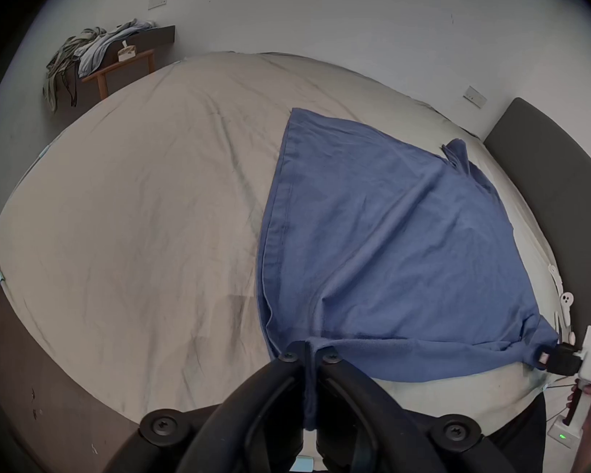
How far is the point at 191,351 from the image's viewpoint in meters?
0.151

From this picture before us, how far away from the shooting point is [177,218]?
0.221 metres

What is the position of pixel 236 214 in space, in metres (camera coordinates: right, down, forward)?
(-0.069, -0.026, 0.236)

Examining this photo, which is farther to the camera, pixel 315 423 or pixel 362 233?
pixel 362 233

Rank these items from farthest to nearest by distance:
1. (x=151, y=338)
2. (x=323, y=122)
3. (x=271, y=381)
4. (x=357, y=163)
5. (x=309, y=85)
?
(x=309, y=85)
(x=323, y=122)
(x=357, y=163)
(x=151, y=338)
(x=271, y=381)

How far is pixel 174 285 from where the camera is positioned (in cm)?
18.1

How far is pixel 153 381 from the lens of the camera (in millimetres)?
126

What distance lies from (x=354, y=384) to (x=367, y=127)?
1.702 feet

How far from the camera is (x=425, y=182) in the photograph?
1.115 ft

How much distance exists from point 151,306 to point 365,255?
234 mm

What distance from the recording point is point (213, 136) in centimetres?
31.9

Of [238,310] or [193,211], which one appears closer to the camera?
[238,310]

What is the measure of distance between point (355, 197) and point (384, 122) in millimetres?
387

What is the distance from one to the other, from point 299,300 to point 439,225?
0.878 feet

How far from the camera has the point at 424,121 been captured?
0.676 metres

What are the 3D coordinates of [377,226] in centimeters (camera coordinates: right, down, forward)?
(10.8, -1.5, 25.9)

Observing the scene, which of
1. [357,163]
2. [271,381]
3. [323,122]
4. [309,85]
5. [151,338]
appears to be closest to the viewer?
[271,381]

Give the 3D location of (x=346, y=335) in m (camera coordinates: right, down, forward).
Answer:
(0.047, 0.093, 0.174)

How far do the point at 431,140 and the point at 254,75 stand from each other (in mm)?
643

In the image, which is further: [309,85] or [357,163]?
[309,85]

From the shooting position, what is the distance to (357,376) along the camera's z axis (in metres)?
0.066

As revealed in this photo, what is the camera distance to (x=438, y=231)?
0.279 metres

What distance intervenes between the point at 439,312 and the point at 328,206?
7.77 inches
